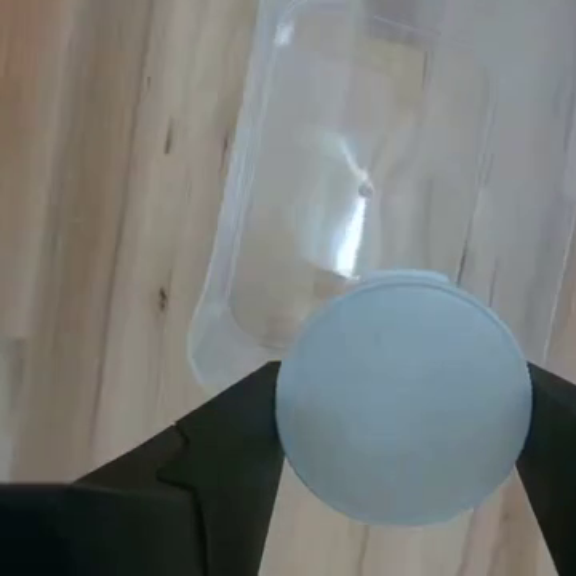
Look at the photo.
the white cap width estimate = 43 mm
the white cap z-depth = 87 mm
